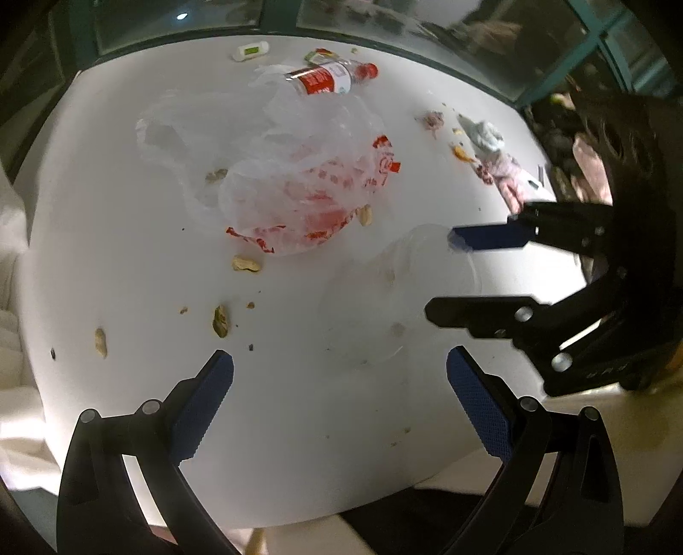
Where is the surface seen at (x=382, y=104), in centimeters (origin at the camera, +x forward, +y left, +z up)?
(37.3, -7.2, 29.3)

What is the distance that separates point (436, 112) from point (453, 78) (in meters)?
0.340

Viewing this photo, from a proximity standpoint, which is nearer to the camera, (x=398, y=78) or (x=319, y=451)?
(x=319, y=451)

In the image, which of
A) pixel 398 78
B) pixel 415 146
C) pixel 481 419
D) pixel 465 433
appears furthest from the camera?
pixel 398 78

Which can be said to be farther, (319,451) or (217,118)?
(217,118)

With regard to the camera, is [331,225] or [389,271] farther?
[389,271]

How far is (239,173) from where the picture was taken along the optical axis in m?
0.181

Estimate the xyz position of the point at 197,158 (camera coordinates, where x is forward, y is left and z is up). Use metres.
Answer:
(0.247, 0.164, 0.137)

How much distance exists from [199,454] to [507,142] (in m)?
0.812

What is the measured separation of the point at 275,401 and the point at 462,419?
0.212 m

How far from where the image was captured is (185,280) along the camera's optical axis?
0.212 metres

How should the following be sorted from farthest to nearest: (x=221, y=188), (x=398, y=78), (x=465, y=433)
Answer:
(x=398, y=78) > (x=465, y=433) > (x=221, y=188)

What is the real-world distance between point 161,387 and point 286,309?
0.457 ft

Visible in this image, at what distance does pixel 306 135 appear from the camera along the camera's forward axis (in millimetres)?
204

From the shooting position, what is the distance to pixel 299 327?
0.232 meters

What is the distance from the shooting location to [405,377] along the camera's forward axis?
24.7 centimetres

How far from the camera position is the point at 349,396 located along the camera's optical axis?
0.226m

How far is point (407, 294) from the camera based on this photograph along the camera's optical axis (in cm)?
27.5

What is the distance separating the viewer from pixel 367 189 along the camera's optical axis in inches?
8.59

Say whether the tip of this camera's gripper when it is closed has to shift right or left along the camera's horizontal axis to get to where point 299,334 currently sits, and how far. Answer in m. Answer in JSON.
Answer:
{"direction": "left", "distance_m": 0.036}

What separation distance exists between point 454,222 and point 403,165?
0.106 metres

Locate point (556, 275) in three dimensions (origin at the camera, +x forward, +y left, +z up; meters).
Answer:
(0.400, -0.440, 0.004)

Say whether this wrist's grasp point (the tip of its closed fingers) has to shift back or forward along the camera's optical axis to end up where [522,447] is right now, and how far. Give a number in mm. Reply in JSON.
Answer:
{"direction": "back", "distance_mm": 86}

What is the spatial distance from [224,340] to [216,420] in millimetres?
74

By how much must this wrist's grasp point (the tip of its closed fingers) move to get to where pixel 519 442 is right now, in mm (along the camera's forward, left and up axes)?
(-84, -48, -9)

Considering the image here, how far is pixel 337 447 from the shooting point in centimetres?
20.7

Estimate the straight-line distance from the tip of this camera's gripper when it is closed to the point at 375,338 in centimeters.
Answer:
12.7
